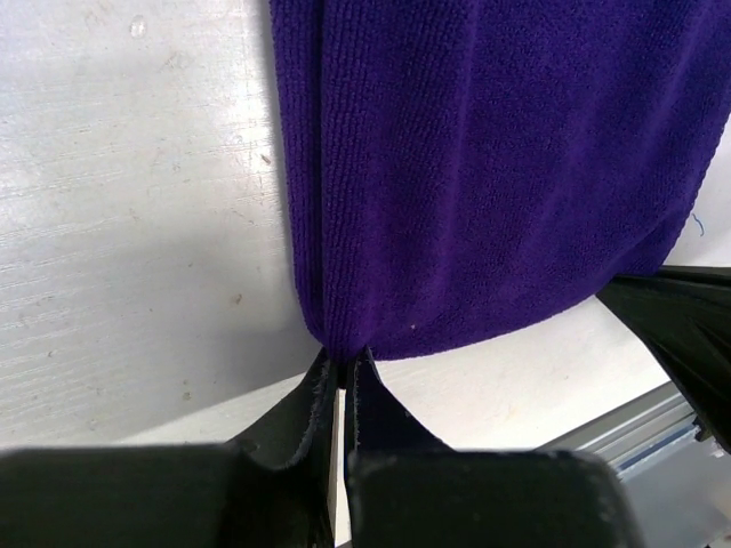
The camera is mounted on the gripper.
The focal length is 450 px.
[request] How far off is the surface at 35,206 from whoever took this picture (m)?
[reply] approximately 0.093 metres
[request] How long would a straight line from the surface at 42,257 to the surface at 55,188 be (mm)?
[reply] approximately 17 millimetres
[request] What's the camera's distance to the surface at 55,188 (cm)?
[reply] approximately 9.3 centimetres
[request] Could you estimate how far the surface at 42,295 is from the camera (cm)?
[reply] approximately 10.2 centimetres
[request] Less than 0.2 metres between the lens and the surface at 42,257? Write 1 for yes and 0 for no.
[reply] 1
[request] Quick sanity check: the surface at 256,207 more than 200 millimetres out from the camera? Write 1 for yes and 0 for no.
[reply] 0
